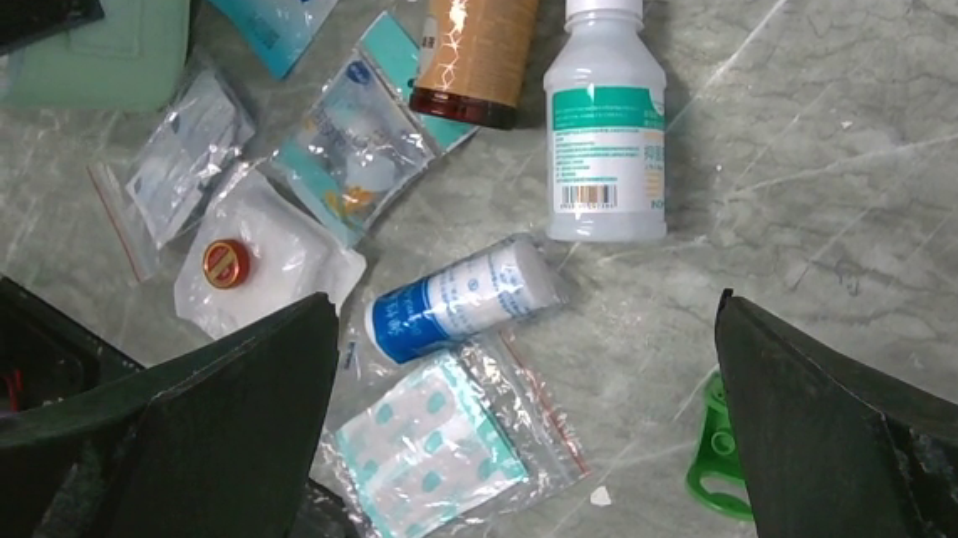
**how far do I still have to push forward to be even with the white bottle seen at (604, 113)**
97 mm from the fingertips.

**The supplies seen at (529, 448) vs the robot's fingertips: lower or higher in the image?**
In the image, the supplies seen at (529, 448) appears lower than the robot's fingertips.

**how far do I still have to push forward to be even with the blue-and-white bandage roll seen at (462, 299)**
70 mm from the fingertips.

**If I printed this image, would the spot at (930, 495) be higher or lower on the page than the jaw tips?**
In the image, the spot at (930, 495) appears lower than the jaw tips.

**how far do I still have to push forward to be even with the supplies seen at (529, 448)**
31 mm from the fingertips.

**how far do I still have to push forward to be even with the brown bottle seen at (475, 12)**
142 mm from the fingertips.

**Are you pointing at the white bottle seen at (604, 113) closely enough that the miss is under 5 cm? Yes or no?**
yes

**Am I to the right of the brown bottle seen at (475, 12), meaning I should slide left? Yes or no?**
yes

